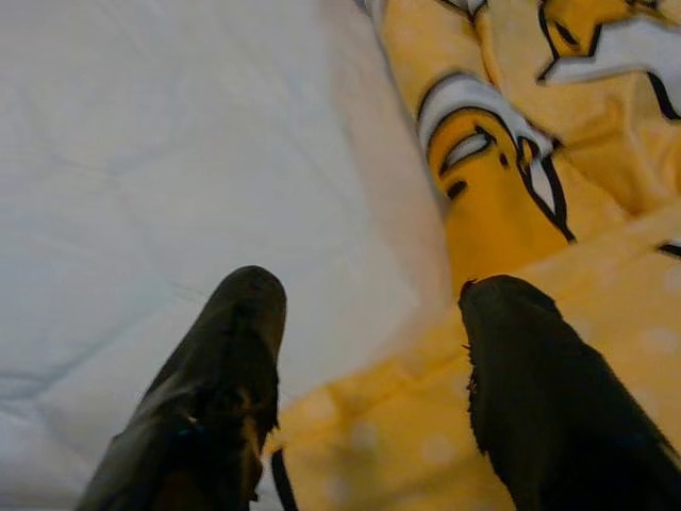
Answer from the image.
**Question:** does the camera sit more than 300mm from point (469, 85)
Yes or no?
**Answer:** no

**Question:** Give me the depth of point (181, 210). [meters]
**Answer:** about 0.241m

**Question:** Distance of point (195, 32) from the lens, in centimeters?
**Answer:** about 34.4cm

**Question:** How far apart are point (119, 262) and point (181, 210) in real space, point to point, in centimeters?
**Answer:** about 4.2cm

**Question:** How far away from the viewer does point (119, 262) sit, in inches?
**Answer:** about 8.8in

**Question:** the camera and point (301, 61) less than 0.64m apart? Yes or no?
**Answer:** yes

